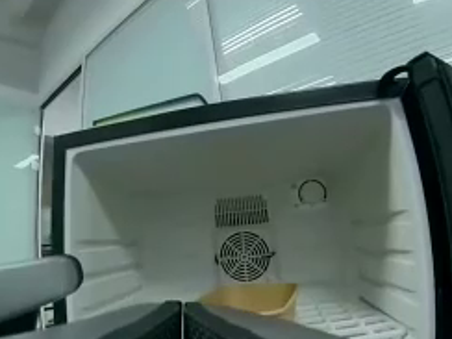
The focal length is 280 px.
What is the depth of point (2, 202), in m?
2.080
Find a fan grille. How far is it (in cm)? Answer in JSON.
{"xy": [247, 254], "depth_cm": 43.3}
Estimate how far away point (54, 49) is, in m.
2.391
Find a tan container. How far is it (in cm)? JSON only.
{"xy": [254, 299], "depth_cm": 36.8}
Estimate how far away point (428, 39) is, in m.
0.575
